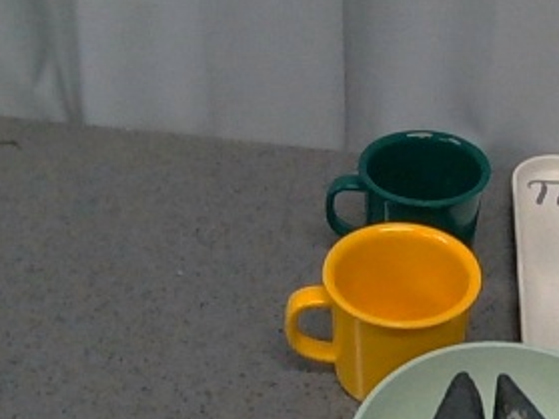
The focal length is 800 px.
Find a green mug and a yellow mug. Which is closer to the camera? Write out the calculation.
Green mug: at (419, 175), depth ≈ 48.9 cm
Yellow mug: at (401, 285), depth ≈ 41.0 cm
Depths: 41.0 < 48.9
Closer: yellow mug
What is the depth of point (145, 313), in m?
0.455
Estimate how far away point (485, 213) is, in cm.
54.7
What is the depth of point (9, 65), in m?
0.599
